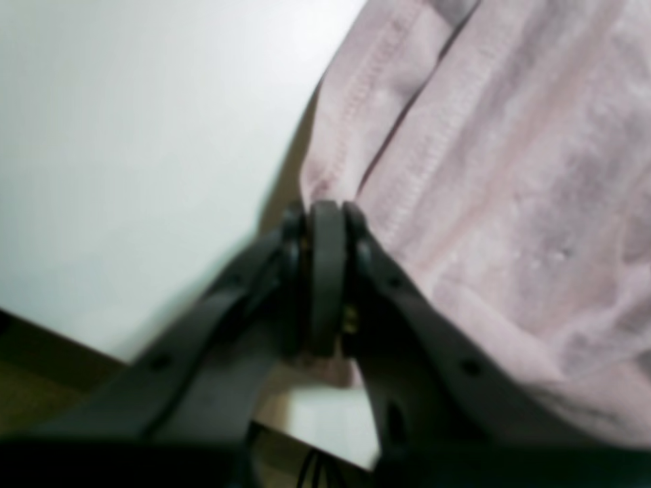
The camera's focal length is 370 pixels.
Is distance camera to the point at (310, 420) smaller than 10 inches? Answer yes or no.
yes
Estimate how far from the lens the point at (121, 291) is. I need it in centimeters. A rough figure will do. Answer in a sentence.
The camera is separated from the point at (121, 291) by 12 centimeters.
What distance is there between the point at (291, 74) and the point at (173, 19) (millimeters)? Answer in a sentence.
The vector from the point at (291, 74) to the point at (173, 19) has a length of 41 millimeters.
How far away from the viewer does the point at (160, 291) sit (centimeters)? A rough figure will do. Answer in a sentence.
Relative to the camera, the point at (160, 291) sits at a depth of 12 centimeters.
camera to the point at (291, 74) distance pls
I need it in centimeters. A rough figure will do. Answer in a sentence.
In this image, the depth of the point at (291, 74) is roughly 13 centimeters.
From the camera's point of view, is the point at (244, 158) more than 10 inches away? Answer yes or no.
no
